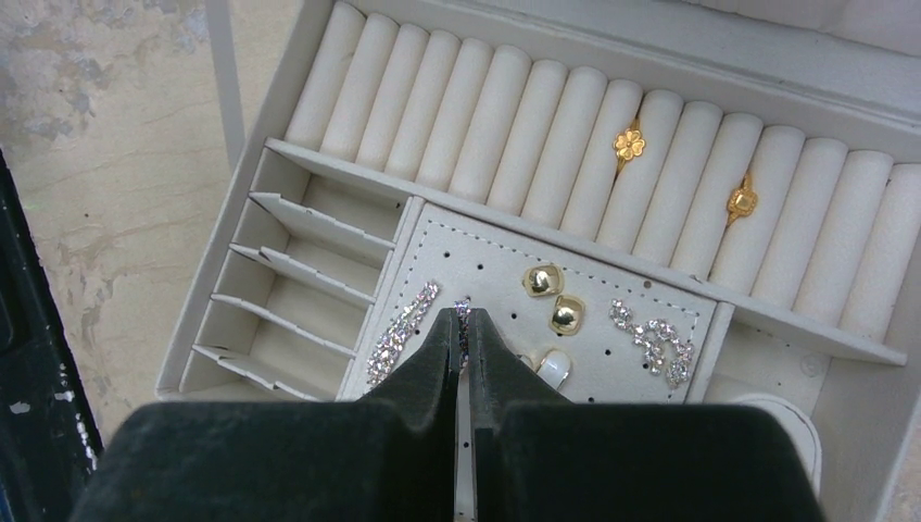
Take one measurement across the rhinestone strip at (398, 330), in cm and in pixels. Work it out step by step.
Actual span ≈ 3.9 cm
Edges: (368, 383), (428, 282)
Span in the image = √((428 − 368)² + (383 − 282)²) = 117 px
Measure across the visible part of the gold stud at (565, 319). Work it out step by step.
Actual span ≈ 1.3 cm
Edges: (562, 334), (572, 296)
Span in the image = √((572 − 562)² + (334 − 296)²) = 39 px
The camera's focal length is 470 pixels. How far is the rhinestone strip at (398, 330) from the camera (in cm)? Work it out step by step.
Depth = focal length × actual span ÷ span in the image = 470 × 3.9 ÷ 117 = 15.7 cm
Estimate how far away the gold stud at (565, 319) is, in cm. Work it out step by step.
Depth = focal length × actual span ÷ span in the image = 470 × 1.3 ÷ 39 = 15.7 cm
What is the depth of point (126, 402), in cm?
26.4
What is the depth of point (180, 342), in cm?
16.8
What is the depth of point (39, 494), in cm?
26.4
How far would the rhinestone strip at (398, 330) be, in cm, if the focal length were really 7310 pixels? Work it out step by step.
Depth = focal length × actual span ÷ span in the image = 7310 × 3.9 ÷ 117 = 243.7 cm
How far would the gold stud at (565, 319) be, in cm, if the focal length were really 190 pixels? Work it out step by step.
Depth = focal length × actual span ÷ span in the image = 190 × 1.3 ÷ 39 = 6.3 cm
